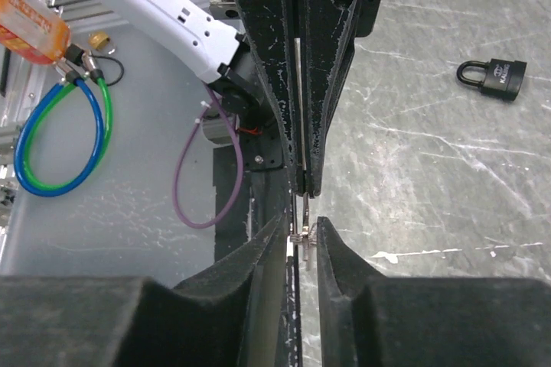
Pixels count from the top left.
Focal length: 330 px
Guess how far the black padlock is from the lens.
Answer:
468 mm
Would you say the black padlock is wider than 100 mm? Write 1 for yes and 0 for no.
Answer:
0
